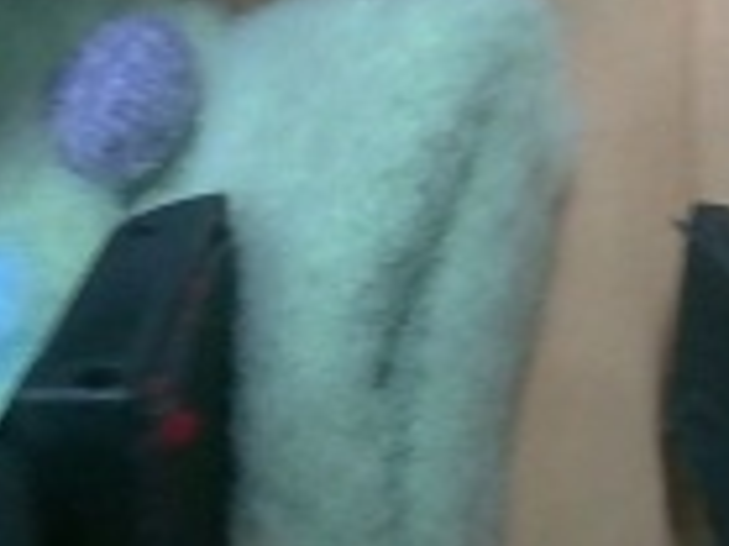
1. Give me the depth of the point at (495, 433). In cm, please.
about 9.6 cm
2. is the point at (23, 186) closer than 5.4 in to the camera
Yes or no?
yes
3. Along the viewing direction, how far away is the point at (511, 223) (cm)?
about 9.7 cm
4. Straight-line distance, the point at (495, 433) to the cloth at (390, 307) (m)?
about 0.015 m
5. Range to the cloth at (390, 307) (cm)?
about 9.1 cm
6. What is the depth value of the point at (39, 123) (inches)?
about 4.1 in
